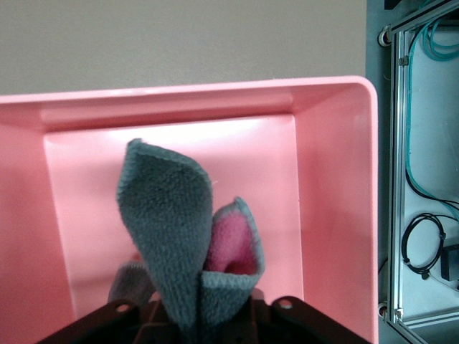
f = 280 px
(1) Determine the vertical component, in the gripper camera image, of the open bin at <338, 214>'s offset from the gripper's pointing line. Use inches. Reply in plain English.
Solution: 0.9 inches up in the tool frame.
(2) vertical offset of the cloth at <175, 236> from the tool axis in the gripper's own frame? Use inches. Reply in plain English.
Solution: 1.7 inches up in the wrist view.
(3) Ignoring left-right and up-down, how far ahead of the fingers along the approach axis is the open bin at <338, 214>? Use inches. Reply in plain English.
Solution: 2.0 inches more.
(4) how far is the open bin at <338, 214> off the gripper centerline, left or right? Use inches. Reply in plain English.
Solution: Around 3.7 inches right.
